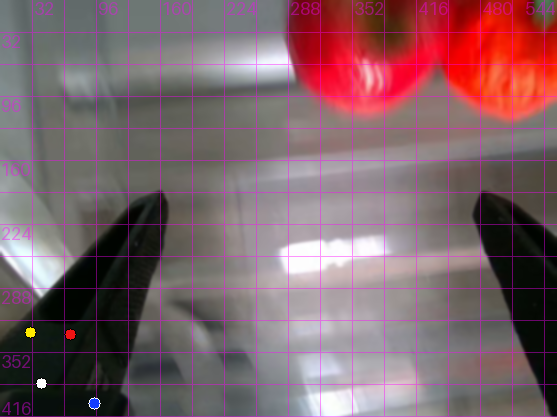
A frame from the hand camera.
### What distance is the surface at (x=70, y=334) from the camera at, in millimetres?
about 71 mm

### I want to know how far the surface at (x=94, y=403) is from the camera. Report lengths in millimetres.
about 57 mm

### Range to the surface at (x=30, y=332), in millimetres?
about 71 mm

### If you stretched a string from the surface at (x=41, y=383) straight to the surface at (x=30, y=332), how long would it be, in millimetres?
about 12 mm

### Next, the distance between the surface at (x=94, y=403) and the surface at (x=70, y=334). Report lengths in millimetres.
about 18 mm

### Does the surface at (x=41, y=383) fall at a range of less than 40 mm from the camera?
no

